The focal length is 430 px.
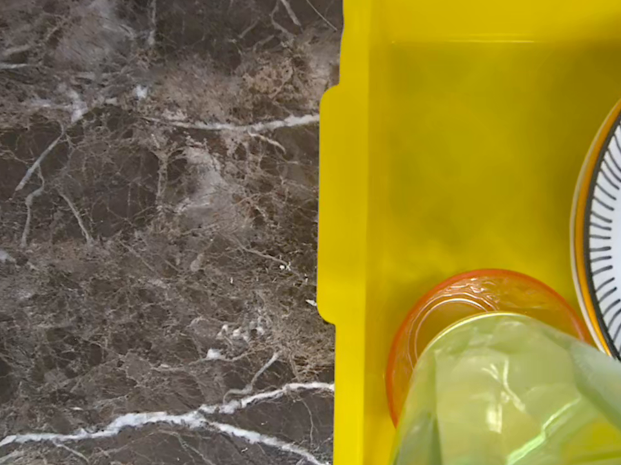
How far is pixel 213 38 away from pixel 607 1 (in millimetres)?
228

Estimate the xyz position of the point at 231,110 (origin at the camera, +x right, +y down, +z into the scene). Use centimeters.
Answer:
(-4.7, -7.0, 29.4)

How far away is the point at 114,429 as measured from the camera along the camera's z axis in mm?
292

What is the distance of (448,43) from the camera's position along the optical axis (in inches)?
10.27

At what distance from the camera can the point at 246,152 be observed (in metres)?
0.289

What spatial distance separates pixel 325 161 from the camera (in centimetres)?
17.7

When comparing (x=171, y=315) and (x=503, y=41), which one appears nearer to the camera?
(x=503, y=41)

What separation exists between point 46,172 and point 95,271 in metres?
0.068

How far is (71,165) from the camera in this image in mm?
313

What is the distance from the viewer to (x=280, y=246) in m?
0.280

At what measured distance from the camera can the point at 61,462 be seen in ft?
0.974

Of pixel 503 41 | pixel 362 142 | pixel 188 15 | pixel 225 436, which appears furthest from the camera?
pixel 188 15

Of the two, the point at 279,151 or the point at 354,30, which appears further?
the point at 279,151

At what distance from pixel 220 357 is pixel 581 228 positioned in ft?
0.717

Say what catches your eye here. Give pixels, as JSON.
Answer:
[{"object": "orange cup", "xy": [477, 295]}, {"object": "green cup", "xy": [571, 456]}]

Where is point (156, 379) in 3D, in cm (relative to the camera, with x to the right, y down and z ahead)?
(-9.5, 8.8, 28.9)

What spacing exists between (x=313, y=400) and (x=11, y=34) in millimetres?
295

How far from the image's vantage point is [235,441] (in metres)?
0.275
